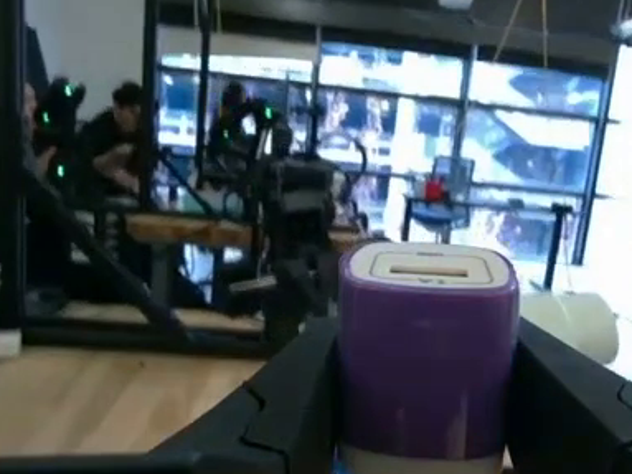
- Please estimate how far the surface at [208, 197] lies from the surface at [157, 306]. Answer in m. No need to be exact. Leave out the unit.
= 1.39
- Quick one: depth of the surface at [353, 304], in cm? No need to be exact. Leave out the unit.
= 9
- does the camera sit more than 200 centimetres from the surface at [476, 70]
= Yep.
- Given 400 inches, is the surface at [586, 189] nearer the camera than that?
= Yep.
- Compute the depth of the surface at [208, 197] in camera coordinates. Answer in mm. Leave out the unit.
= 2109
